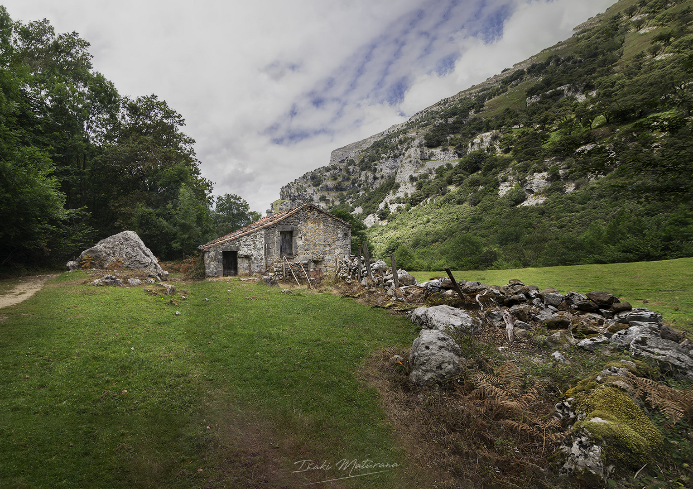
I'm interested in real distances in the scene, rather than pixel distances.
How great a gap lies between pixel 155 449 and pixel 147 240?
28.7m

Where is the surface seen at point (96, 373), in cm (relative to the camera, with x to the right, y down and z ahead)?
(-548, 284, 543)

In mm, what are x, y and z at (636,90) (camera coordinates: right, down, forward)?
(7438, -3954, 6348)

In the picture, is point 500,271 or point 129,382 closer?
point 129,382

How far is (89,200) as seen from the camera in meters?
25.5

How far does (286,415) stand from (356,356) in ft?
9.13

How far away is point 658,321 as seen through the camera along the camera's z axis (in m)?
5.79

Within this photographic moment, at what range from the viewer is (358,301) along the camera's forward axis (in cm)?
1324

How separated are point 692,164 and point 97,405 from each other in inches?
483

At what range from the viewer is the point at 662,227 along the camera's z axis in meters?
11.9

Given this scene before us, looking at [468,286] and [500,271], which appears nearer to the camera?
[468,286]

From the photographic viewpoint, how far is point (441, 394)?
521 cm

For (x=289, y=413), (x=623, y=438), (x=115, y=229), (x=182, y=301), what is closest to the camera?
(x=623, y=438)

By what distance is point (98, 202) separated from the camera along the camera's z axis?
85.8 ft

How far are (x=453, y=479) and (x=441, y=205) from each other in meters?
49.9

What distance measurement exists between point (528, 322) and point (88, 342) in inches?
507

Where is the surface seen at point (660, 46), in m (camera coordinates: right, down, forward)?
(10.27, -6.48, 8.09)

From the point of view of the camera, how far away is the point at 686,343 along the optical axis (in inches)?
199

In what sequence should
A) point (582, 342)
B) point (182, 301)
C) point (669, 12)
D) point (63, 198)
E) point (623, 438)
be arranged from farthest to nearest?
point (63, 198) > point (182, 301) > point (669, 12) > point (582, 342) > point (623, 438)

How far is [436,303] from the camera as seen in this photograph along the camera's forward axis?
34.6ft

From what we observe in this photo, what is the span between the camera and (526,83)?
57375 mm

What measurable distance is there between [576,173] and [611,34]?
479cm

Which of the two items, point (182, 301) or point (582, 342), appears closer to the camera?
point (582, 342)
